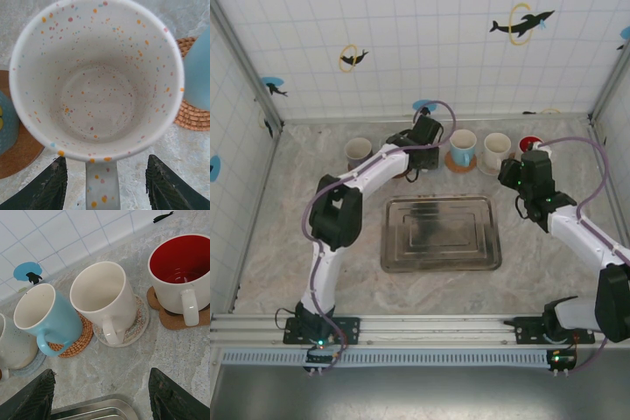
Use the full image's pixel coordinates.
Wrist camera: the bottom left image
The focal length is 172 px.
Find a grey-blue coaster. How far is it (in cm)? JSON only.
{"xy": [30, 364], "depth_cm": 35.2}
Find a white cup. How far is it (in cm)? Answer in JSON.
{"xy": [103, 297], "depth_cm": 28.9}
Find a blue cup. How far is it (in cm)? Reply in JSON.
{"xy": [48, 320], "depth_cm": 24.5}
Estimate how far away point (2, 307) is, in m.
0.519
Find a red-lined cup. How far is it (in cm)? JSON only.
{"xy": [184, 271], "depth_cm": 27.5}
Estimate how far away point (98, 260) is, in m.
0.424
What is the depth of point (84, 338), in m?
0.322
